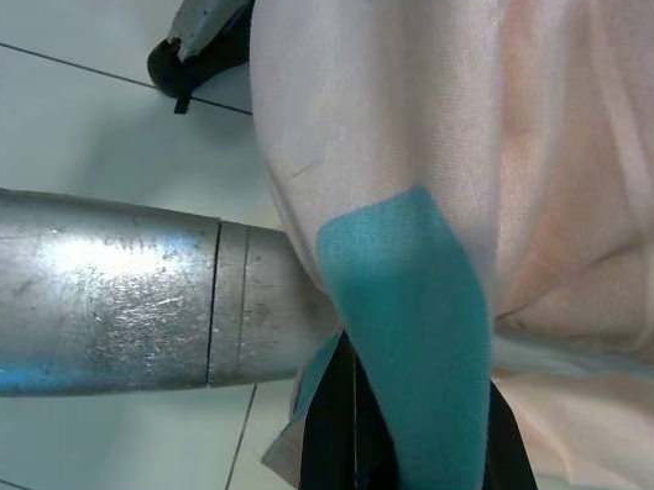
From where the camera stands, is the spot at [37, 335] or the spot at [344, 389] closer?
Answer: spot at [344, 389]
depth of the spot at [48, 312]
(Unit: centimeters) Number only.
Answer: 16.5
What's the distance from my viewpoint to the spot at [33, 348] in centimeters? Number only.
Answer: 16.4
Can you tell if the spot at [197, 104] is more than 30 cm away from the camera?
Answer: yes
From this vantage point, how far off is the spot at [20, 338] in centimeters? Number only.
Answer: 16.3
